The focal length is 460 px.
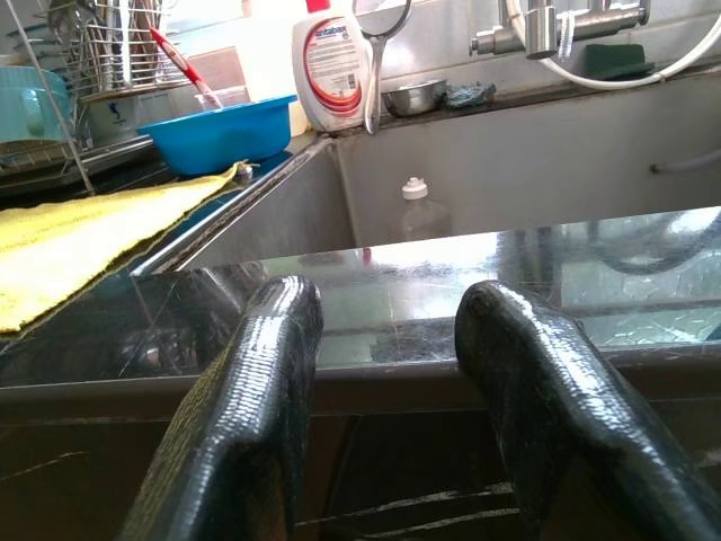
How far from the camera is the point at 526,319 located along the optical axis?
73 millimetres

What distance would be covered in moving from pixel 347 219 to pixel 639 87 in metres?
0.367

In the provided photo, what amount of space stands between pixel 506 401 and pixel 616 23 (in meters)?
0.566

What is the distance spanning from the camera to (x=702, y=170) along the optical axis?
0.531 metres

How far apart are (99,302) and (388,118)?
1.468 ft

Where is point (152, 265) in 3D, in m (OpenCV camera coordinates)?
(-0.113, 0.000, 0.240)

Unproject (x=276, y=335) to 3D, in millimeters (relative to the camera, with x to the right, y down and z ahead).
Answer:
(-14, 11, 70)

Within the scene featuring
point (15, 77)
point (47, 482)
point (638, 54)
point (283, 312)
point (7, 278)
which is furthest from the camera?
point (638, 54)

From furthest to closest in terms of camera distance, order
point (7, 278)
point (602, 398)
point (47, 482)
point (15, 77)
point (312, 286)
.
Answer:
point (15, 77), point (7, 278), point (47, 482), point (312, 286), point (602, 398)

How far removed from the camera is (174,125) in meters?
0.423

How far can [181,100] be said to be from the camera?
24.90 inches

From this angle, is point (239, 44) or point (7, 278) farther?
point (239, 44)

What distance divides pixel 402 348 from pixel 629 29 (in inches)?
22.80

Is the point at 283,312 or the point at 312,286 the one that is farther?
the point at 312,286

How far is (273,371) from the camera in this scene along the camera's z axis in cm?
6.4

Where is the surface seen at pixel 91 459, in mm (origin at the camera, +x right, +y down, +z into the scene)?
(-90, 64, 147)

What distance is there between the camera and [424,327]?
127 mm

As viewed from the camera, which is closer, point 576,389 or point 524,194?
point 576,389

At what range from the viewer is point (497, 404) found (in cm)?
8.2

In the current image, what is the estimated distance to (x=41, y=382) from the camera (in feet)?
0.479

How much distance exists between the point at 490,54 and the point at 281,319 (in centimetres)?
55.8

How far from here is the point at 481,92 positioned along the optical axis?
1.737 feet

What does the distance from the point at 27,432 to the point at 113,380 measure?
0.037m
